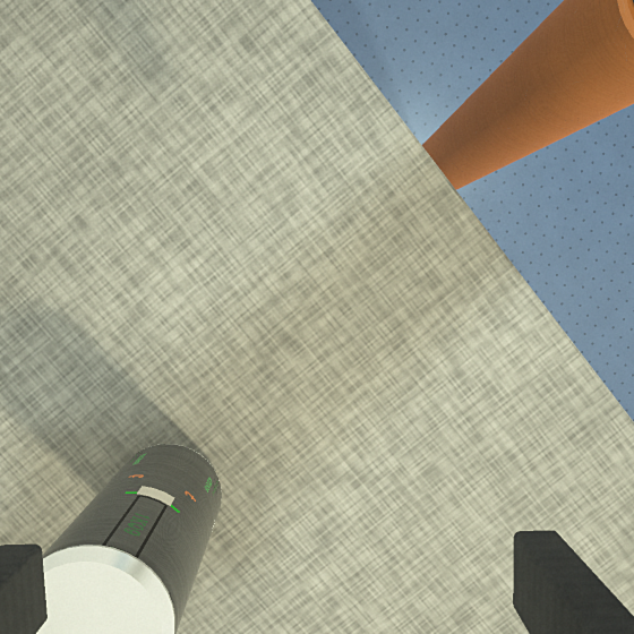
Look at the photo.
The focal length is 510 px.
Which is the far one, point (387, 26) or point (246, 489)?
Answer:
Point (387, 26)
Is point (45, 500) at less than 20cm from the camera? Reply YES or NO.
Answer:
NO
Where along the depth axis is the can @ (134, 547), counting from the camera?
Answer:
About 20.7cm
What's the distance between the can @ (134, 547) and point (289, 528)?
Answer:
About 13.8cm
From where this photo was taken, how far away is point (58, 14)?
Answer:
About 29.0cm
